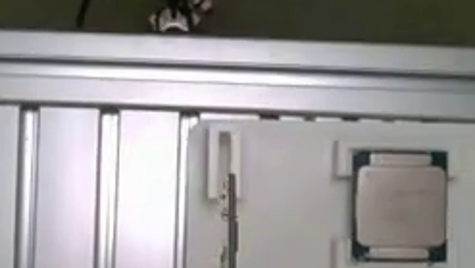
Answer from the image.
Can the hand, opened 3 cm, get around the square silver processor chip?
No.
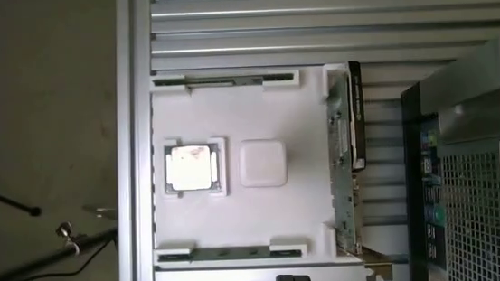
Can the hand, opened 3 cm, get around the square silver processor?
No.
